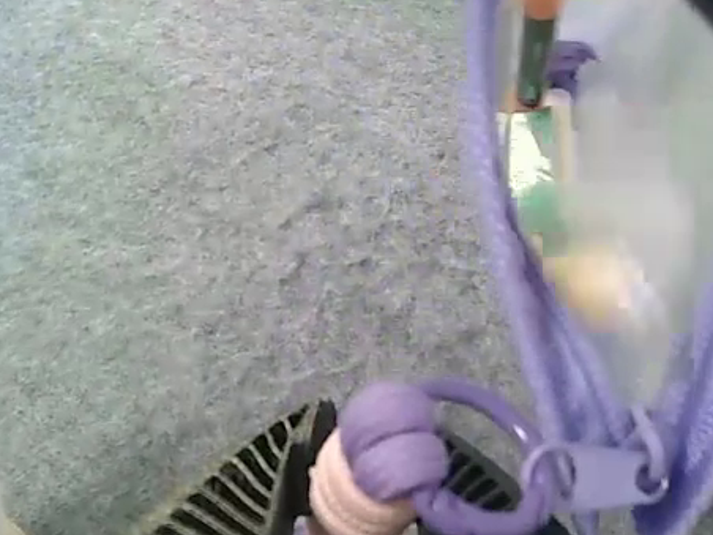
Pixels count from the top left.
From the viewpoint of this photo, the point at (227,138) is 39 cm away.
Weighing the point at (196,360) against the point at (40,57) for camera distance, the nearer is the point at (196,360).
Taking depth into account, the point at (125,460) and the point at (100,103) are 22 cm apart.
In this image, the depth of the point at (122,297) is roughly 32 cm.
